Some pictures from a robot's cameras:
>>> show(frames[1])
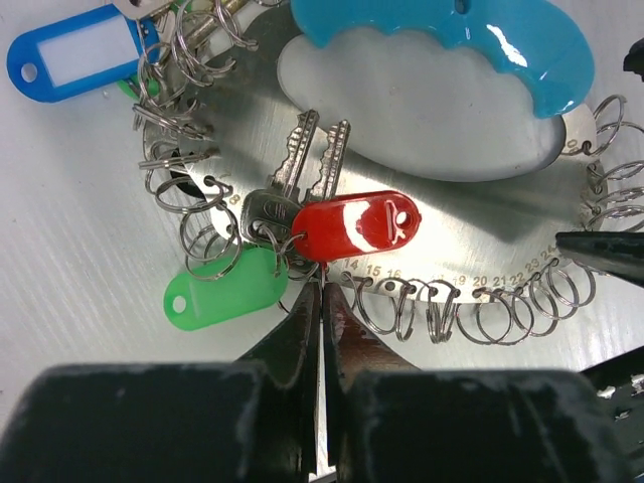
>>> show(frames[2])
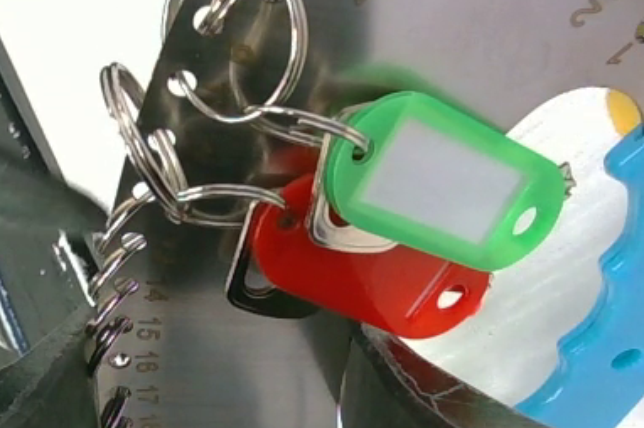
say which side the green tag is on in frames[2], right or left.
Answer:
right
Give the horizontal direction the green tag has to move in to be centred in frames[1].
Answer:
right
